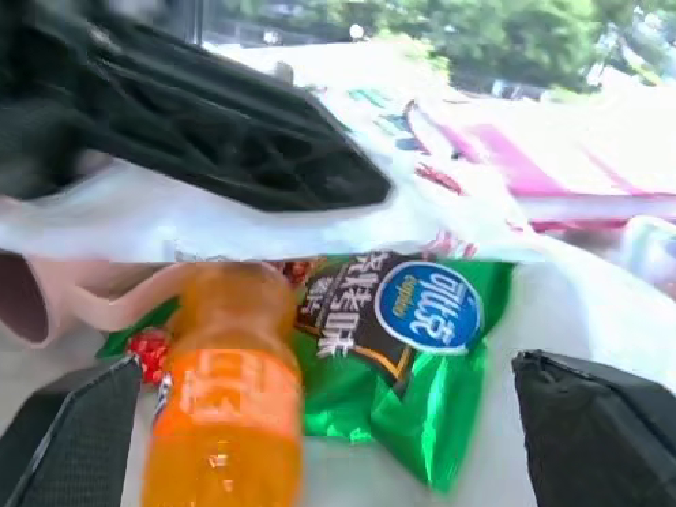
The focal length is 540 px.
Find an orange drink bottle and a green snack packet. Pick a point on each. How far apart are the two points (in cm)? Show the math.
Orange drink bottle: pixel (218, 415), depth: about 17.4 cm
Green snack packet: pixel (415, 355), depth: about 20.1 cm
Gap in the image plane: about 7.2 cm
Depth gap = 20.1 - 17.4 = 2.7 cm
Straight-line distance = sqrt(gap in the image plane^2 + depth gap^2) = sqrt(7.2^2 + 2.7^2) = 7.7 cm
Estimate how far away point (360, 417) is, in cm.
20.8
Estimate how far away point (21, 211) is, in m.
0.123
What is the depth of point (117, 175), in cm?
12.8
